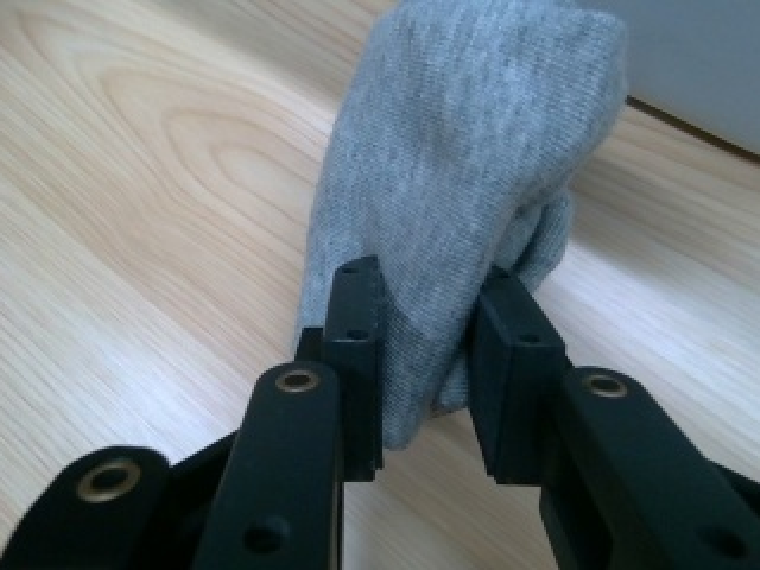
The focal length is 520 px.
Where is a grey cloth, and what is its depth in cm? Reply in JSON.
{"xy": [485, 96], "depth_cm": 7.3}
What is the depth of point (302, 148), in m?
0.151
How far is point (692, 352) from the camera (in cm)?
12.2
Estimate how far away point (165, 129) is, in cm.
15.9
